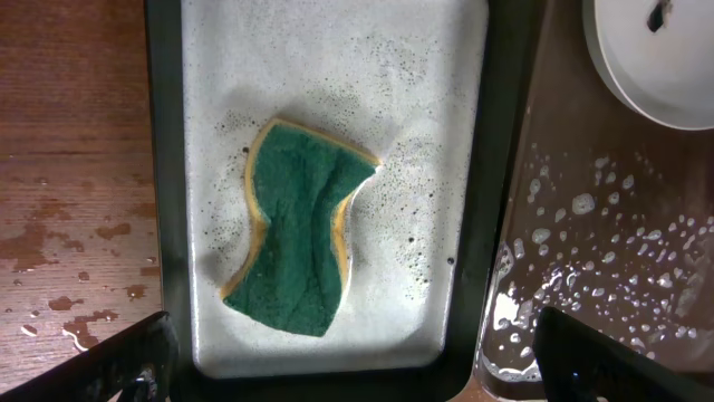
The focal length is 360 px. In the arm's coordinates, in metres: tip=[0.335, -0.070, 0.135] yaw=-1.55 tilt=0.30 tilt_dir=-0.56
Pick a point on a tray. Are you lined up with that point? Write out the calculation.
Tray: pixel (427, 377)
Spot straight below the gripper: (321, 213)
Gap right in the picture ≈ 0.080 m
Gap up in the picture ≈ -0.137 m
Picture right, in the arm's axes = (cos(yaw), sin(yaw)) = (cos(-1.55), sin(-1.55)) = (0.021, -1.000)
Picture up, in the arm's axes = (-sin(yaw), cos(yaw)) = (1.000, 0.021)
Move = gap right × picture right + gap up × picture up = 0.080 × (0.021, -1.000) + (-0.137) × (1.000, 0.021) = (-0.135, -0.083) m
New position = tip + move = (0.335, -0.070) + (-0.135, -0.083) = (0.200, -0.153) m
Distance to move = √((-0.135)² + (-0.083)²) = 0.158 m
Lined up (within 0.02 m)? 0.158 ≥ 0.02, so no
